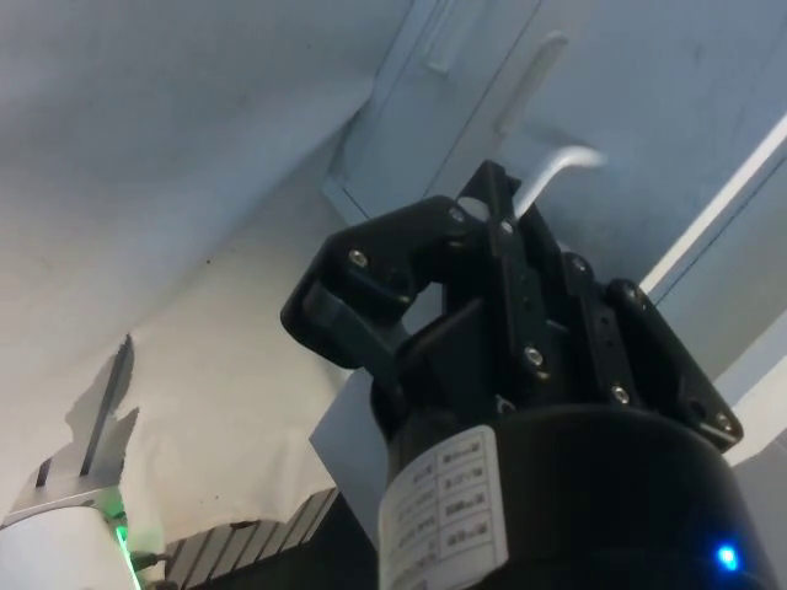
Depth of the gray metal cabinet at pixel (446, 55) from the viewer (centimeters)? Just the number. 52.2
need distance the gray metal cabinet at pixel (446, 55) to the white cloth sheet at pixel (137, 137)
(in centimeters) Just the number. 21.5
